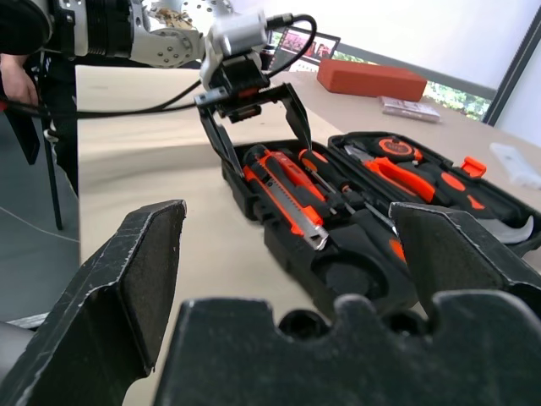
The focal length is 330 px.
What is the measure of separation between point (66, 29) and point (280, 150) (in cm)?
23.9

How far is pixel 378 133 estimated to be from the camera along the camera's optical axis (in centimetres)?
47.5

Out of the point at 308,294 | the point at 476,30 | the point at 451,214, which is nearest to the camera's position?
the point at 451,214

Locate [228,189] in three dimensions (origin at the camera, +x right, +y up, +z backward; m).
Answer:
(-0.041, 0.012, -0.364)

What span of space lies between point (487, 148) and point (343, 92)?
0.31 m

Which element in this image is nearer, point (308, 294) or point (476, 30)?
point (308, 294)

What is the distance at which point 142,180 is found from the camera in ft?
1.16

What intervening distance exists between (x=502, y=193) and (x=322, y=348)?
404mm

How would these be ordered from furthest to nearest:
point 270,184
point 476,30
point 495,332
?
point 476,30
point 270,184
point 495,332

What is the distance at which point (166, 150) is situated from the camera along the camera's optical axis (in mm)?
413

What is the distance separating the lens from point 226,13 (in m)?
0.33

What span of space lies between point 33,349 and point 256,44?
276 millimetres

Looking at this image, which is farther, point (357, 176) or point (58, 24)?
point (357, 176)

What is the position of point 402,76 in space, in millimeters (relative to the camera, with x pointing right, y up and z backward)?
(310, 281, -751)

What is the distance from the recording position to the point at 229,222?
12.52 inches

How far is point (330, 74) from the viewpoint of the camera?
0.72 meters

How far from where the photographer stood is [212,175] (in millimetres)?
383

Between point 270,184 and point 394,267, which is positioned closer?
point 394,267

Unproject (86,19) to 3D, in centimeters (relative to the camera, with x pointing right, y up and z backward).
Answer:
(-15.8, 16.0, -29.2)

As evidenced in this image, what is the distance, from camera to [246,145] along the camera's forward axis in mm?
388

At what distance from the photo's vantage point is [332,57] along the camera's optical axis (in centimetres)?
104.9

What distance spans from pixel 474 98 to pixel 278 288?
815 millimetres

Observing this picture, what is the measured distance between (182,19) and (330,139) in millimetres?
223
